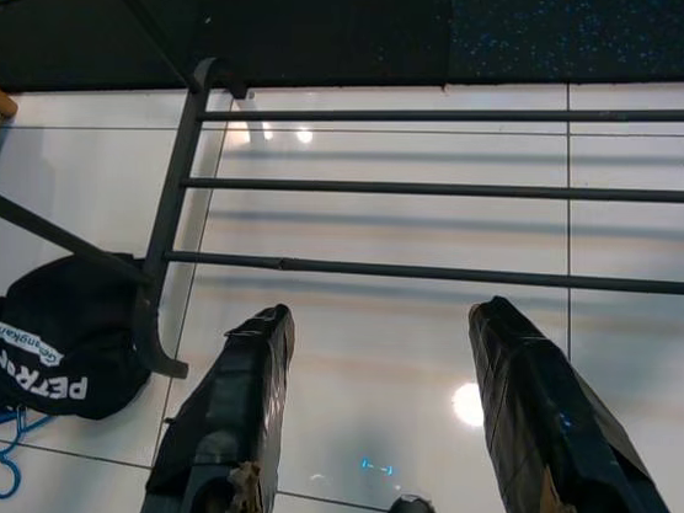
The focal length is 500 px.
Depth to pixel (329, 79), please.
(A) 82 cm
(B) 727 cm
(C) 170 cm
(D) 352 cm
A

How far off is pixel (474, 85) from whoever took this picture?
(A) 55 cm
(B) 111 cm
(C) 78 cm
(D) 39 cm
C

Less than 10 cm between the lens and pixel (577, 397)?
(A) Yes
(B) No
A

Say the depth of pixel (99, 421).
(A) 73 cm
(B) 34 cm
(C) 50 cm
A

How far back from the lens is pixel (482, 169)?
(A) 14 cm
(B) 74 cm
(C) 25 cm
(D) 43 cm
B

